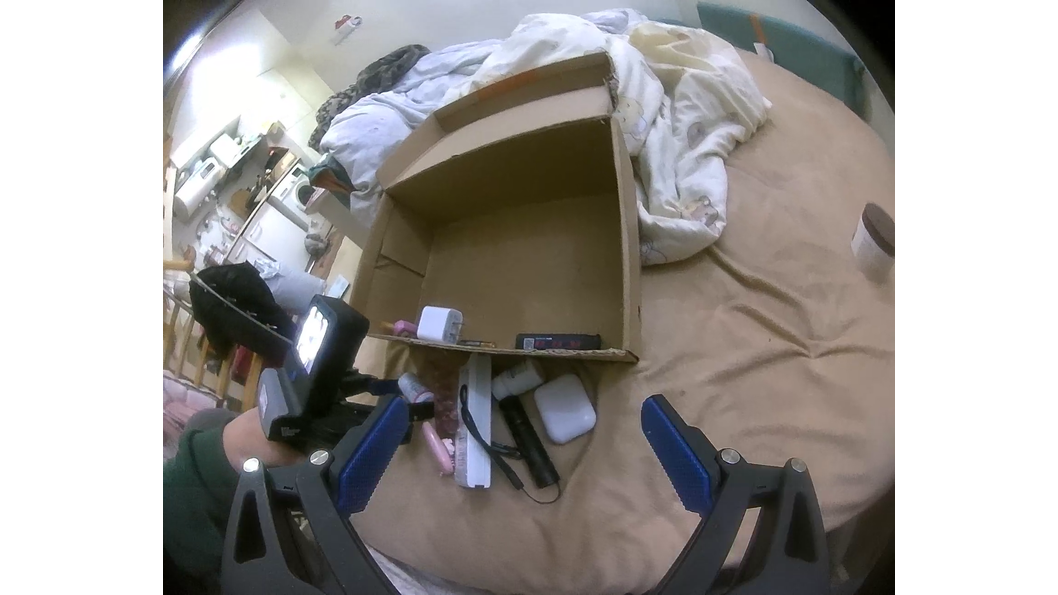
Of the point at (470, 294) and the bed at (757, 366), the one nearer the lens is the bed at (757, 366).
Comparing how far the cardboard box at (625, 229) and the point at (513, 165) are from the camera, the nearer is the cardboard box at (625, 229).
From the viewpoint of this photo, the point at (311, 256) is 208.8 cm away.
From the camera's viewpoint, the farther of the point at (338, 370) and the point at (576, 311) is the point at (576, 311).
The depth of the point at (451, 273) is 34.6 cm.
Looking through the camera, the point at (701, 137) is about 25.4 cm away.
